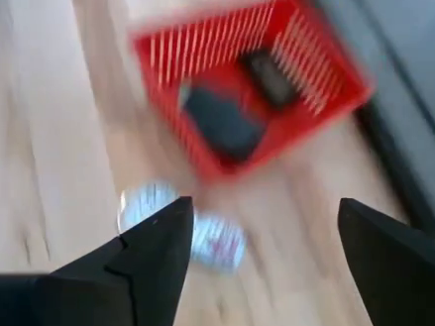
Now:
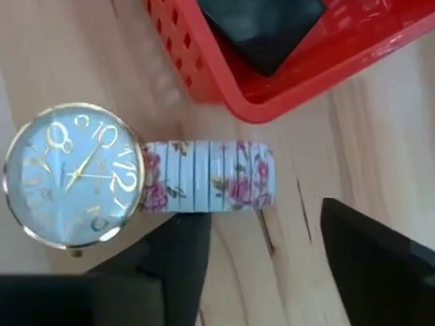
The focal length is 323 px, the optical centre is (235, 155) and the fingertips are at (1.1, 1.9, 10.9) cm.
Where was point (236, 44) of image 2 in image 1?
[221, 150]
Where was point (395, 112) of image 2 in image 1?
[331, 180]
